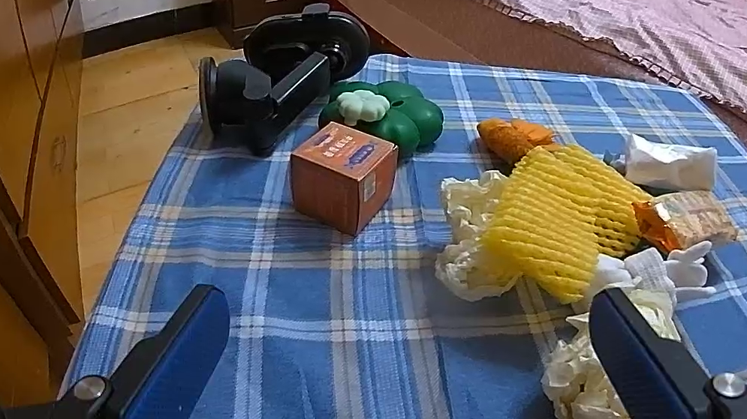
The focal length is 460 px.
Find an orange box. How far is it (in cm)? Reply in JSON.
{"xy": [341, 174], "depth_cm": 25.3}
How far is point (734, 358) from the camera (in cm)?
20.8
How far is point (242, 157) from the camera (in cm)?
32.6
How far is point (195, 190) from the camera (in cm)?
29.1
